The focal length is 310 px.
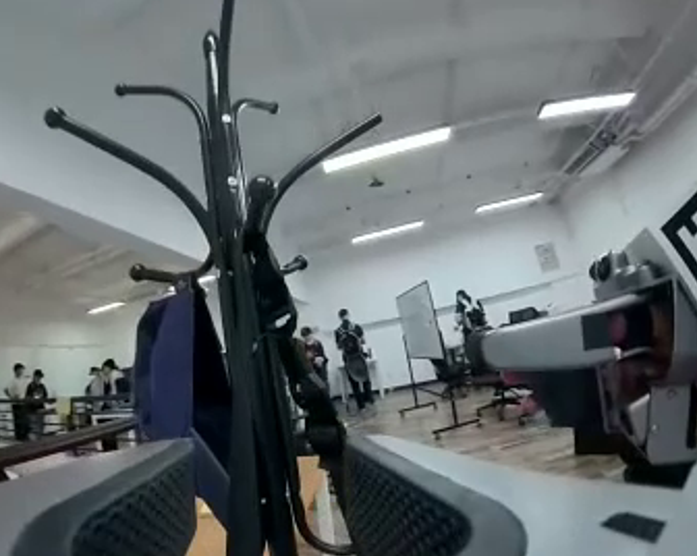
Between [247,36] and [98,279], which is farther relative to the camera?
[98,279]

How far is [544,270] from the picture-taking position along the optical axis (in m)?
5.90

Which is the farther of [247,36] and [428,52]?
[428,52]

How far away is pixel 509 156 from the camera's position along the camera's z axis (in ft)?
15.47

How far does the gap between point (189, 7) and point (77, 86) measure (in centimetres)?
101.8

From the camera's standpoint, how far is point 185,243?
224.8 centimetres

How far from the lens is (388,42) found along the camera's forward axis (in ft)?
8.24

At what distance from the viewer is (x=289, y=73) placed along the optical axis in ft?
8.33

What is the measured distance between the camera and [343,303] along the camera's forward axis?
571.1 cm

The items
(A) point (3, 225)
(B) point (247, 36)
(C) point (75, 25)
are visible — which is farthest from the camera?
(A) point (3, 225)

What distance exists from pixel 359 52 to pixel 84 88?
228.1 cm

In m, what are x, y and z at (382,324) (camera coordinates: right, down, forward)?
(0.625, 0.832, 5.669)

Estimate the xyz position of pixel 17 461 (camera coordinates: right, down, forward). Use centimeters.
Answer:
(-126.7, 75.9, 68.9)

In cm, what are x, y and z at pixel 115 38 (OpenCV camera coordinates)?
(-164.5, -188.1, 160.2)

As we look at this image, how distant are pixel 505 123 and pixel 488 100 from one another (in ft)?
2.03

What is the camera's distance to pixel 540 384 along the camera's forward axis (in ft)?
0.63

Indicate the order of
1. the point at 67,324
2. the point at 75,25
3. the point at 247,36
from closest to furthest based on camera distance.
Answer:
the point at 75,25 < the point at 247,36 < the point at 67,324

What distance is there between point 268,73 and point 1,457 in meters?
3.24

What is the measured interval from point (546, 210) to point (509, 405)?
163.34 inches

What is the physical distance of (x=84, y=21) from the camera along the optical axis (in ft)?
4.43

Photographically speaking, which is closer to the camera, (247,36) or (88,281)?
(247,36)

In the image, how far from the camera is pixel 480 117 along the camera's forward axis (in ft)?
12.34

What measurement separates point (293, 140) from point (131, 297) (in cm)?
387.1
